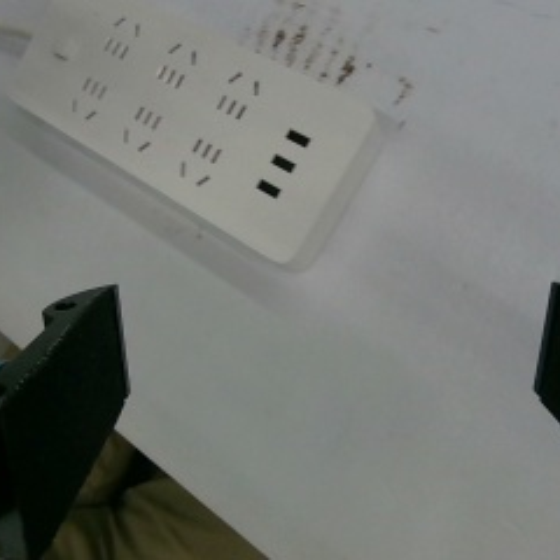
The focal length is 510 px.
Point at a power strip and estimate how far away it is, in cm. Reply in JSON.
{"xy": [250, 143], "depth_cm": 25.2}
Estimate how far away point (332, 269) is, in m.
0.26
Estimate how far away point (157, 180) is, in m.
0.27
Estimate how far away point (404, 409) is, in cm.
24.4
